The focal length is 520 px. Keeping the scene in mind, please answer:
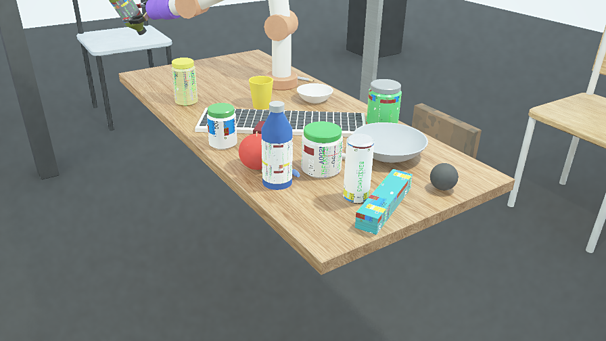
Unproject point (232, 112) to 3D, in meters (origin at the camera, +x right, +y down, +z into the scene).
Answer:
(-0.164, -0.134, 1.210)

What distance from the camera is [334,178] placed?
3.709ft

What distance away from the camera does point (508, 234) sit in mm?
2156

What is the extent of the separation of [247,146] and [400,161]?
343 millimetres

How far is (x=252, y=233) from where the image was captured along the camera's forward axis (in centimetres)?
213.4

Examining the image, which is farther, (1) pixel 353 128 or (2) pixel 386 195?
(1) pixel 353 128

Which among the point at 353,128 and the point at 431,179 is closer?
the point at 431,179

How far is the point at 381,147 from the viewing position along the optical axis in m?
1.255

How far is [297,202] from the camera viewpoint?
1.046m

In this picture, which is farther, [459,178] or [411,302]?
[411,302]

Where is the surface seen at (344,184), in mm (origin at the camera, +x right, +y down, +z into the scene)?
(83, 28, 1043)

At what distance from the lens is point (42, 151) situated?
241.3cm

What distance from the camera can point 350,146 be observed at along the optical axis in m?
0.990

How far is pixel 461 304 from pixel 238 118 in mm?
1028

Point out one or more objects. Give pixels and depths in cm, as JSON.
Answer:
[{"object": "can", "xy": [358, 168], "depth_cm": 100.2}, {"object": "jar", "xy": [383, 101], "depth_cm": 129.6}]

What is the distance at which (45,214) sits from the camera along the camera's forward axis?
222.6cm

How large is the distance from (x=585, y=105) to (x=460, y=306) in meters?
1.054

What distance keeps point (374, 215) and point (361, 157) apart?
0.117 m
